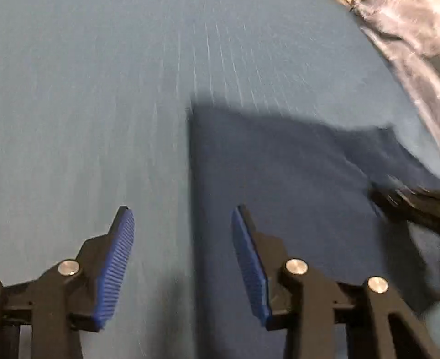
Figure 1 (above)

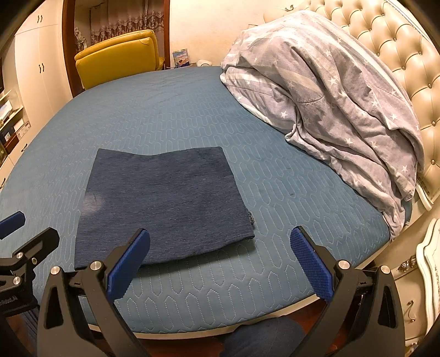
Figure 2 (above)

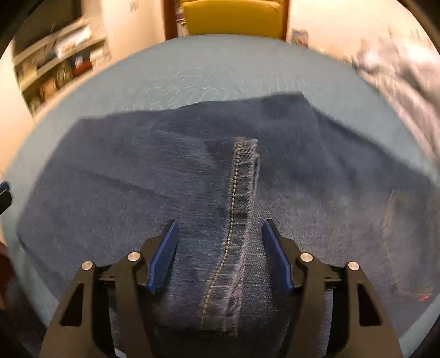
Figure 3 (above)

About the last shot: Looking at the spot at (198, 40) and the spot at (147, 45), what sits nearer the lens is the spot at (198, 40).
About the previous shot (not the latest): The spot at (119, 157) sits 35 cm from the camera.
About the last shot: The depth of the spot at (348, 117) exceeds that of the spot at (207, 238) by 15 cm.
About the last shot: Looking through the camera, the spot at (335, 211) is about 13 cm away.
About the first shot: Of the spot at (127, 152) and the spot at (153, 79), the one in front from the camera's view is the spot at (127, 152).
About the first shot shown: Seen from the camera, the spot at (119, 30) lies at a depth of 29 cm.
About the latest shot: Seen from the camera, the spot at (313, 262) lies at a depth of 6 cm.
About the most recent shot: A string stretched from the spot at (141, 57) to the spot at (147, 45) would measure 152 cm.
